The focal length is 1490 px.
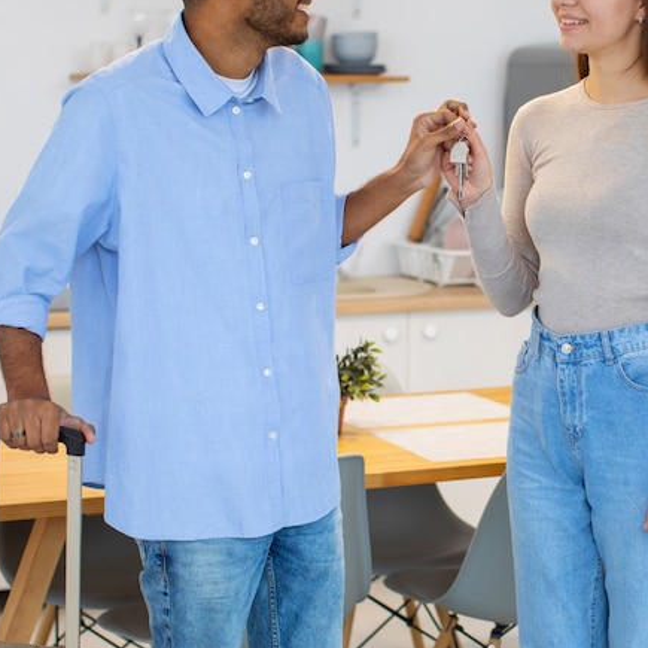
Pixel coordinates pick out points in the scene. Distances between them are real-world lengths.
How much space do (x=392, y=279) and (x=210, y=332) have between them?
3037 millimetres

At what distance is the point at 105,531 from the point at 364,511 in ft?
2.37

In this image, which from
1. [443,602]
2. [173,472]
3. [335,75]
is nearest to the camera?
[173,472]

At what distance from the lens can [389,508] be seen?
352 centimetres

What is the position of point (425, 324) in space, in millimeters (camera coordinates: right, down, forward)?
(315, 0, 4644)

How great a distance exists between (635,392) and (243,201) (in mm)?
658

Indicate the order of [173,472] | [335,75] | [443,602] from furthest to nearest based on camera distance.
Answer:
1. [335,75]
2. [443,602]
3. [173,472]

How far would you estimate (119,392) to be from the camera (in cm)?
207

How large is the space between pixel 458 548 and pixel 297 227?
1455 mm

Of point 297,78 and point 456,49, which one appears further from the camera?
point 456,49

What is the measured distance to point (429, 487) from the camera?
140 inches

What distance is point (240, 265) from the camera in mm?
2071

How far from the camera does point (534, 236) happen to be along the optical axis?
2389mm

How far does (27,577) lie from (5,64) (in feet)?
7.50

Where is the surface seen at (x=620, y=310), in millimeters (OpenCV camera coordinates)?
(449, -20, 2249)

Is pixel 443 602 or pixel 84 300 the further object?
pixel 443 602

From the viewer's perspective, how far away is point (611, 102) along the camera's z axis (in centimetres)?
233

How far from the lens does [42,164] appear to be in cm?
203

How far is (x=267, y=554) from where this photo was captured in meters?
2.19

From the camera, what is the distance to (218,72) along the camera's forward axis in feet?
7.00

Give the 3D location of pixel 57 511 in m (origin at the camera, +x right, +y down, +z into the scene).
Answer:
(-0.47, 0.33, 2.64)

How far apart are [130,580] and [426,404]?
0.84 metres
